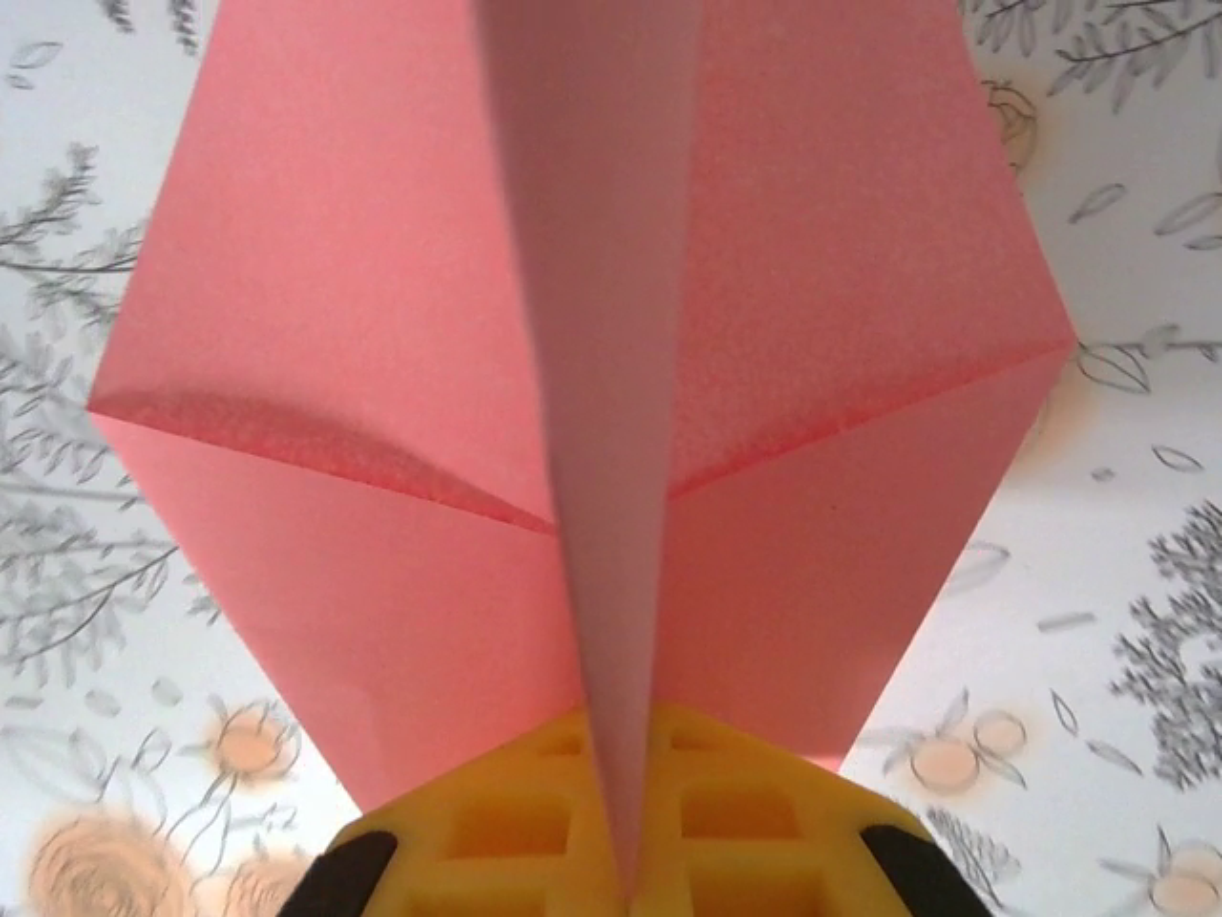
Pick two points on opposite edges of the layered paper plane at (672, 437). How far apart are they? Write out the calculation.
Actual size ≈ 9.3 cm
Endpoints: (109, 437), (1022, 437)
Size in pixels = 1022 - 109 = 913 px
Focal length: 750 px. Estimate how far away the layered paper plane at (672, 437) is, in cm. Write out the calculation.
Depth = focal length · actual size / size in pixels = 750 · 9.3 / 913 = 7.6 cm
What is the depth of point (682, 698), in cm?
9.0
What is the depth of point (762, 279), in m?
0.073
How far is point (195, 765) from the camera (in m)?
0.156
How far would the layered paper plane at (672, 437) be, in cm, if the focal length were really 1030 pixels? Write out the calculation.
Depth = focal length · actual size / size in pixels = 1030 · 9.3 / 913 = 10.5 cm
